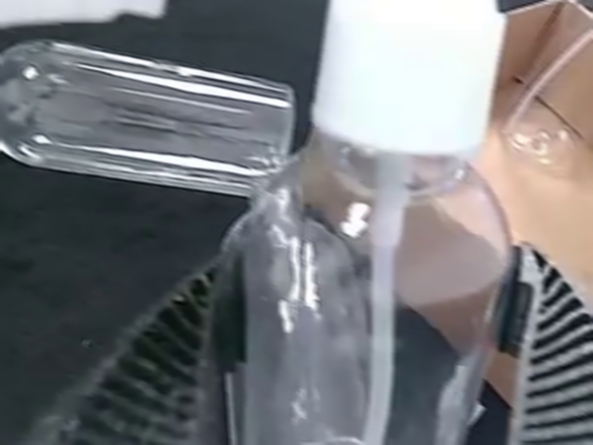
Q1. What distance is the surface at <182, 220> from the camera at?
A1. About 269 millimeters

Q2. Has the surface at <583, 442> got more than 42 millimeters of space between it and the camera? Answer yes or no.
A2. Yes

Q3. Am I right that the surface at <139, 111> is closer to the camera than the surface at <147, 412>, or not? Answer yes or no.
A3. No

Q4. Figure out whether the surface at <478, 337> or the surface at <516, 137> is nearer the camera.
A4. The surface at <478, 337>

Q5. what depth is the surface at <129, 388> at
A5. About 104 millimeters

